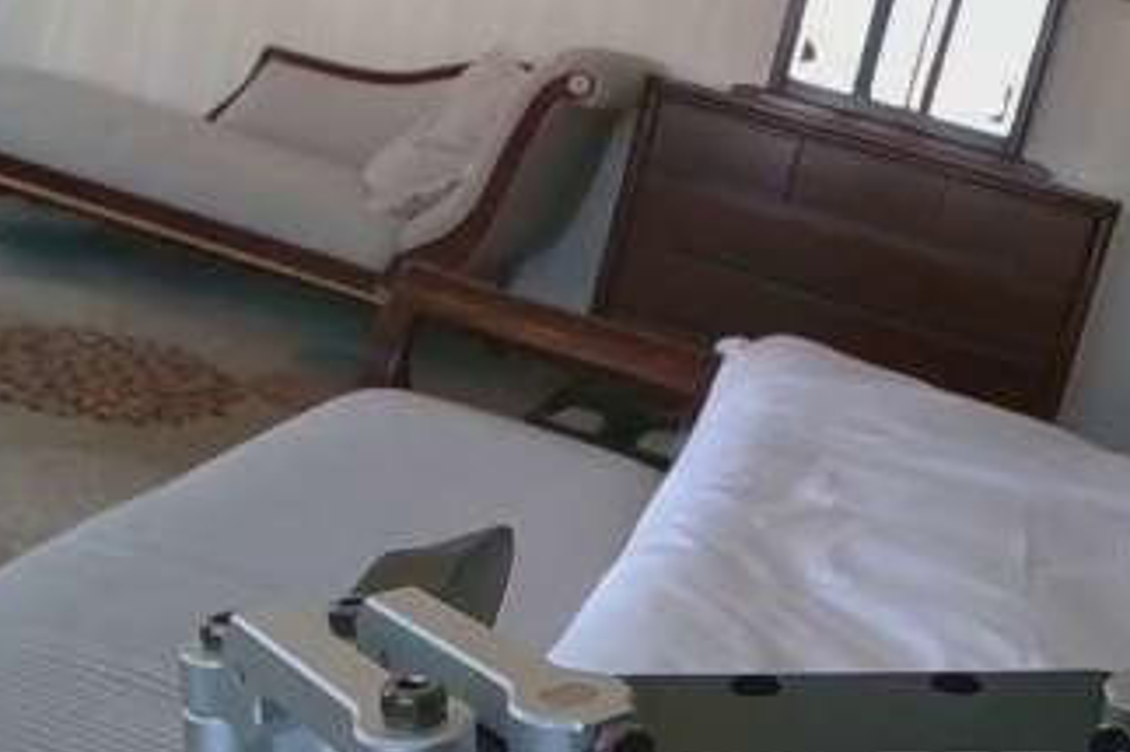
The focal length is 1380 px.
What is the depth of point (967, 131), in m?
3.678
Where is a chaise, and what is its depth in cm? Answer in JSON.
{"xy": [323, 176], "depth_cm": 347.4}
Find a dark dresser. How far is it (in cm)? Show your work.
Pixel: (939, 264)
Edges: (625, 190), (1087, 305)
Size in pixels = √((1087 - 625)² + (305 - 190)²) = 476 px
True size ≈ 113.5 cm
Distance from the camera = focal length · true size / size in pixels = 1380 · 113.5 / 476 = 329.1 cm
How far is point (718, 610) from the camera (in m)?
0.962
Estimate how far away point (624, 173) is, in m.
3.404
